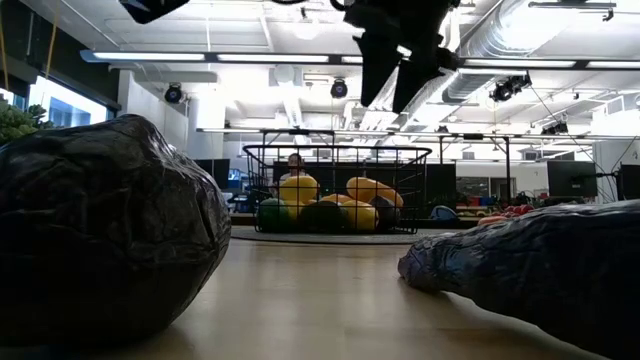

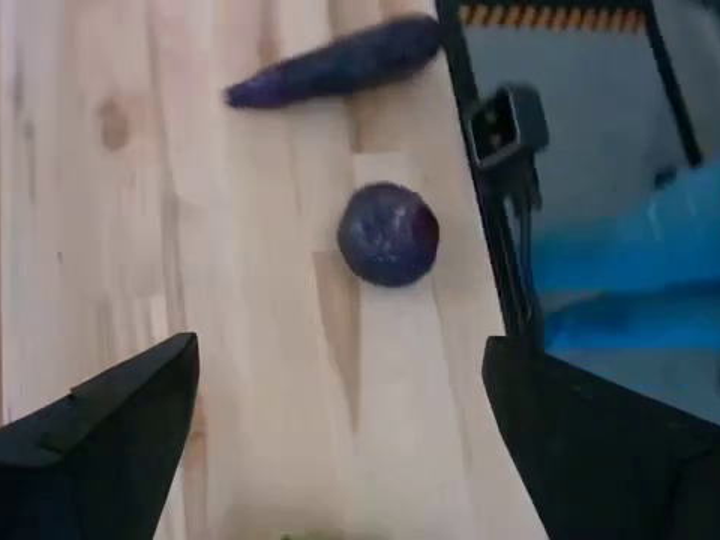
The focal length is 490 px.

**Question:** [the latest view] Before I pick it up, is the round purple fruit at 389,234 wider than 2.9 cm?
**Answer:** Yes.

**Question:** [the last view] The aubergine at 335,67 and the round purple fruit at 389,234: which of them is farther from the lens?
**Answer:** The aubergine.

